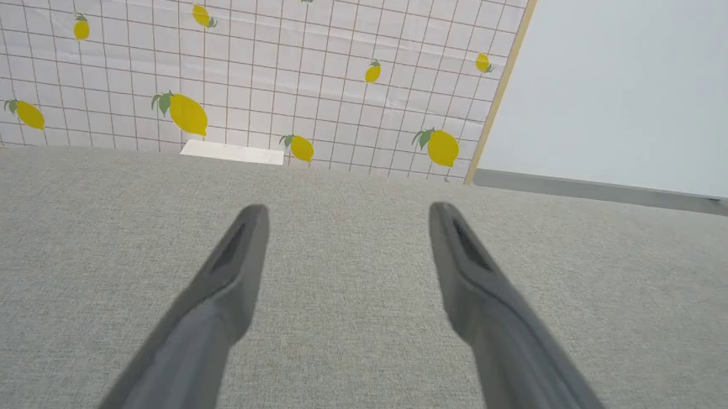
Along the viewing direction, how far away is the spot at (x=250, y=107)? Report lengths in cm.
approx. 90.7cm
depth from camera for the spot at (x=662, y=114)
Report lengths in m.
approx. 1.262m
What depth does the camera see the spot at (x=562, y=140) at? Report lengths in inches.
approx. 49.8in
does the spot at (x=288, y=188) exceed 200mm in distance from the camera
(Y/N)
Y
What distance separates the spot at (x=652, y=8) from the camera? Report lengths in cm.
approx. 108.7cm
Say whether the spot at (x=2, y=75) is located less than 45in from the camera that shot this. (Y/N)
Y
